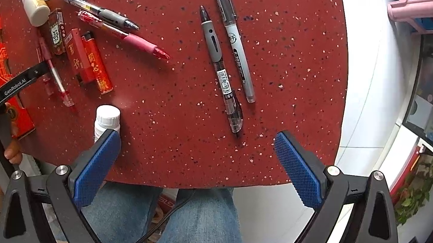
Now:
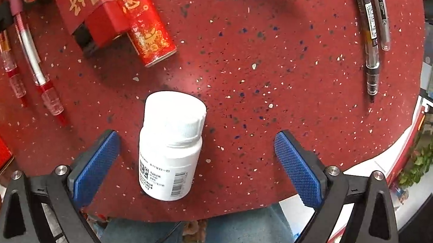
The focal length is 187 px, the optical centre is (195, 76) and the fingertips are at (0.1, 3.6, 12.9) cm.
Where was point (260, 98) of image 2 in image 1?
[147, 117]
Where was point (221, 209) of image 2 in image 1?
[141, 180]
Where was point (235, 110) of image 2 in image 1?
[137, 120]
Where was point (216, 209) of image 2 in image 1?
[138, 178]
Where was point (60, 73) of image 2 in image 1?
[71, 88]
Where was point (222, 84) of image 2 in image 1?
[130, 107]
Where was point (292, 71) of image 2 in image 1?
[164, 107]
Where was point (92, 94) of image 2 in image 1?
[83, 100]
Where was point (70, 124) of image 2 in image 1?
[74, 112]
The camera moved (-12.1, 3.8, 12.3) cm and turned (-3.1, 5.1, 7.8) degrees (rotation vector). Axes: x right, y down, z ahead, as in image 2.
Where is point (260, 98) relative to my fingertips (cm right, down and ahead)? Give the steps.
In image 1: (147, 117)
Lens distortion: small
With the camera's turn undone = (147, 117) rotated by (3.1, -5.1, -7.8) degrees = (135, 115)
Parallax in x = 135 - 260 = -125 px
Pixels from centre = 135 - 195 = -60 px
Depth = (focal length * move right - pixels from centre * move ahead) / parallax = (187 * (-12.1) - (-60) * 12.3) / (-125) = (-2262.7 - (-738)) / (-125) = -1524.7 / (-125) = 12.2 cm
Right of the camera ~ 4.4 cm
Down from the camera ~ 1.5 cm
Offset = (right, down, depth) - fingertips = (4.4, 1.5, 12.2) - (0.1, 3.6, 12.9) = (4.3, -2.1, -0.7) cm
Would the fingertips close on that exact spot? no
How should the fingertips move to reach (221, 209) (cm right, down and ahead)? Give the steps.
In image 1: (141, 180)
Lens distortion: too large to triangulate
Depth ~ 15.9 cm
Right of the camera ~ 2.7 cm
Down from the camera ~ 14.1 cm
Offset = (right, down, depth) - fingertips = (2.7, 14.1, 15.9) - (0.1, 3.6, 12.9) = (2.6, 10.5, 3.0) cm
Would the fingertips close on that exact spot? no
